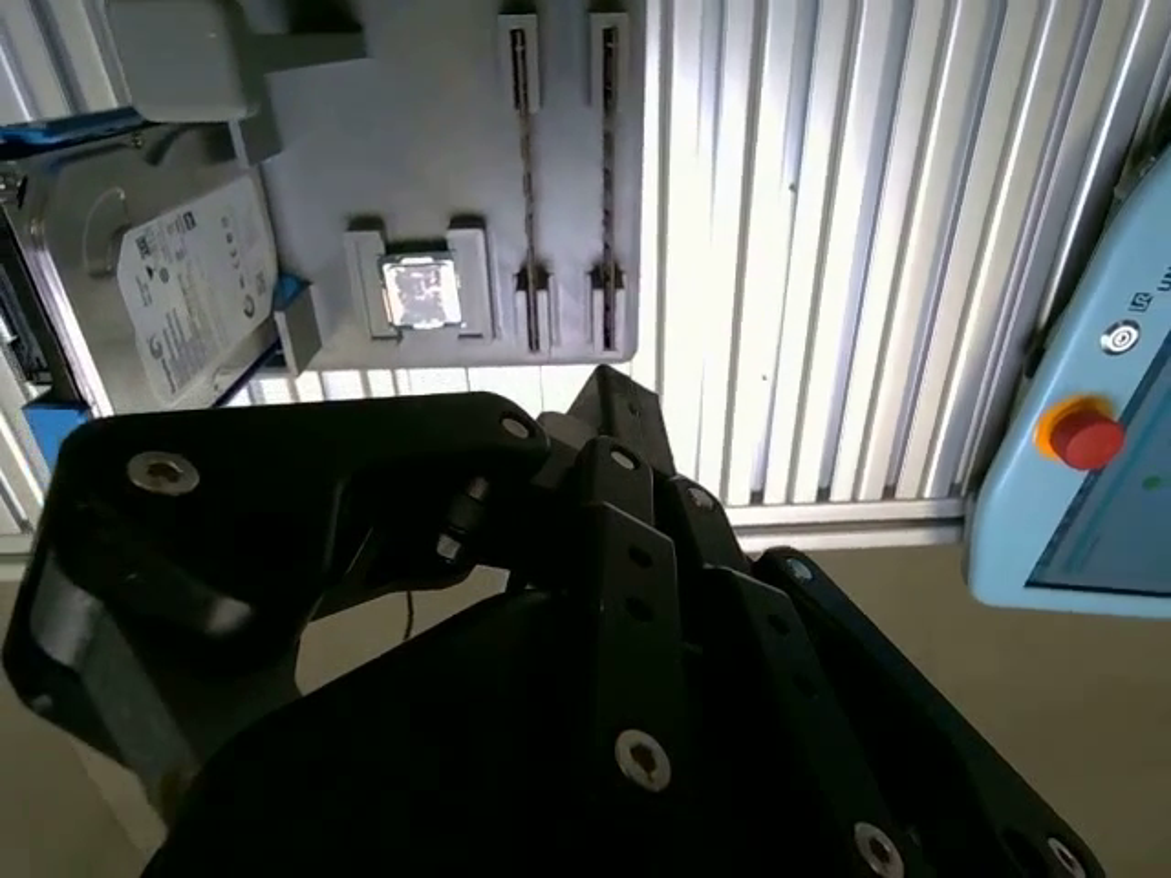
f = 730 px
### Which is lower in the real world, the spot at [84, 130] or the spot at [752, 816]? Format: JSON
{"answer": "spot at [84, 130]"}

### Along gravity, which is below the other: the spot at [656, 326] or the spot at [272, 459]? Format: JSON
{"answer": "spot at [656, 326]"}

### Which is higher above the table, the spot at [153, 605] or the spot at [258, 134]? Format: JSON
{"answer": "spot at [153, 605]"}

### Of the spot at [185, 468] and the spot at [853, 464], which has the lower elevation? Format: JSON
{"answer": "spot at [853, 464]"}

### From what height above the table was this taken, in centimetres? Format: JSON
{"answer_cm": 34.3}

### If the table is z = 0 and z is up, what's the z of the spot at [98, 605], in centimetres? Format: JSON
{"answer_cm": 29.1}

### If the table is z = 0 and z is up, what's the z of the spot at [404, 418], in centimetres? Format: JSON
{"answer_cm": 25.3}

